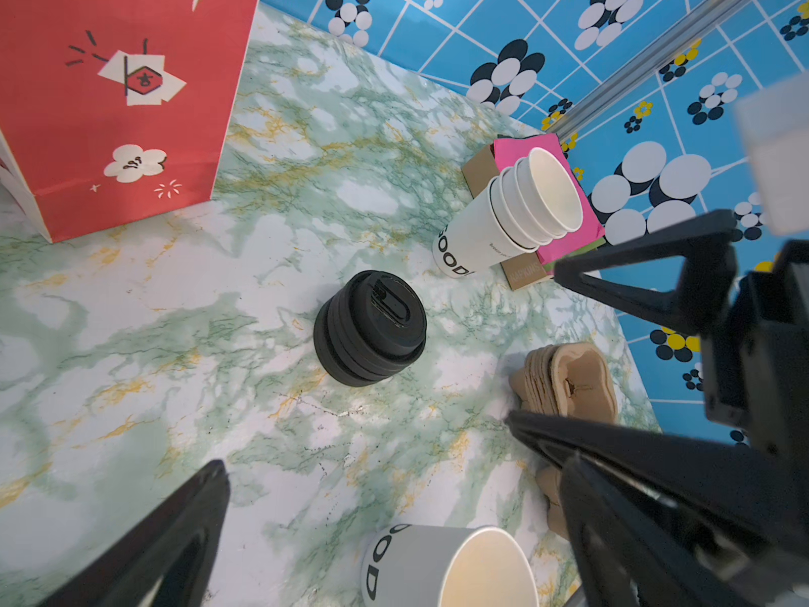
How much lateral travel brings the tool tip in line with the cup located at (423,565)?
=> Right: 2.1 cm.
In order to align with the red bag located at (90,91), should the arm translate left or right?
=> Left.
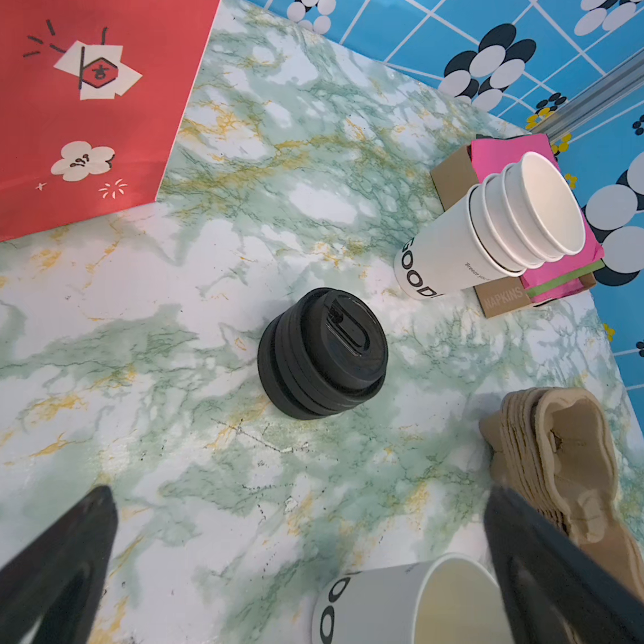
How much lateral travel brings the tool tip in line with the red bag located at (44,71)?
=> Left: 10.6 cm.
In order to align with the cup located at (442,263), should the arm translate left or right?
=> Right.
